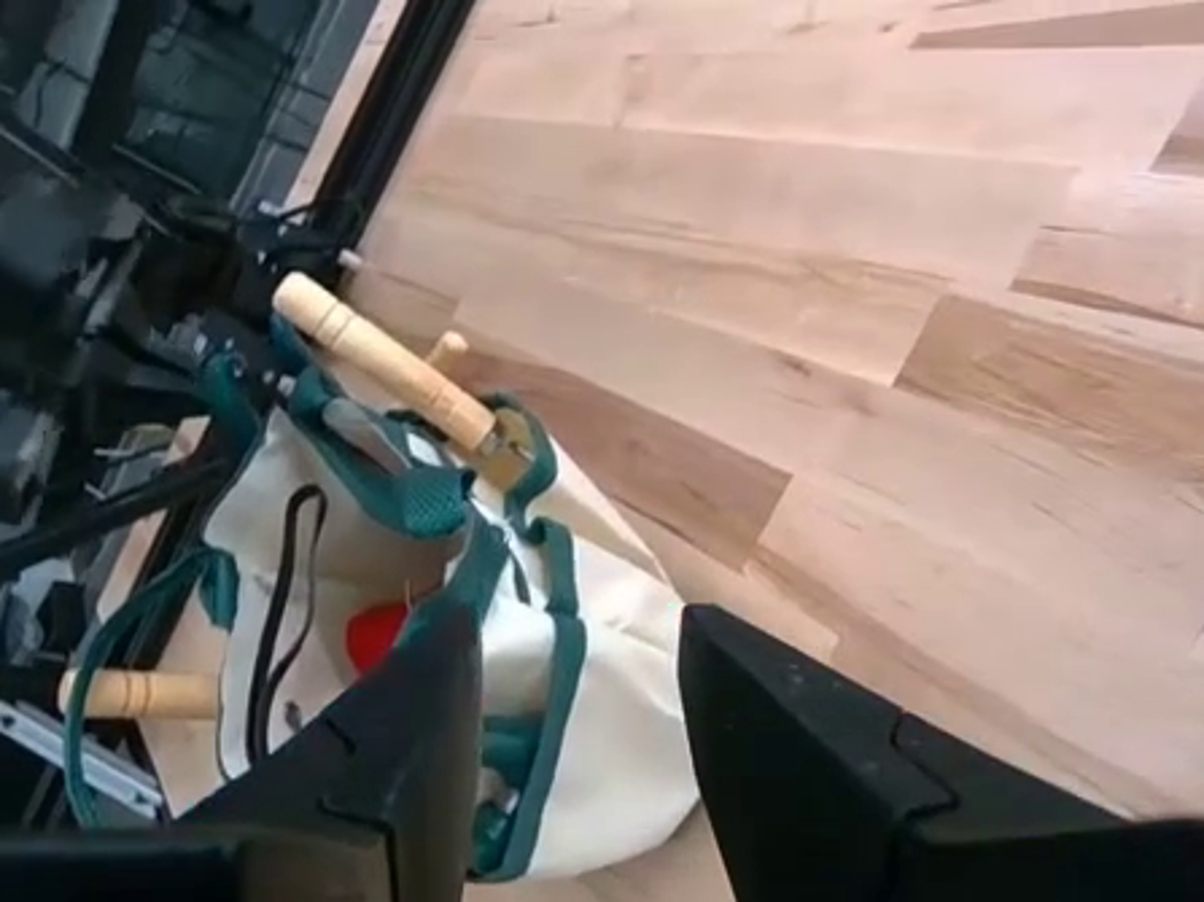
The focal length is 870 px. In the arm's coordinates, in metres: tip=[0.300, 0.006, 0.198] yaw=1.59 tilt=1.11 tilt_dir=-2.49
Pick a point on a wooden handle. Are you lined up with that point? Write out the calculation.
Wooden handle: at (308, 305)
Going straight down, the gripper lands at: (1145, 774)
Offset right in the image ≈ -0.169 m
Offset up in the image ≈ 0.165 m
Image right, in the arm's axes = (cos(yaw), sin(yaw)) = (cos(1.59), sin(1.59)) = (-0.019, 1.000)
Image up, in the arm's axes = (-sin(yaw), cos(yaw)) = (-1.000, -0.019)
Move = offset right × image right + offset up × image up = -0.169 × (-0.019, 1.000) + 0.165 × (-1.000, -0.019) = (-0.162, -0.172) m
Goal = tip + move = (0.300, 0.006) + (-0.162, -0.172) = (0.138, -0.166) m
Distance to move = √((-0.162)² + (-0.172)²) = 0.236 m
Lined up (within 0.02 m)? 0.236 ≥ 0.02, so no
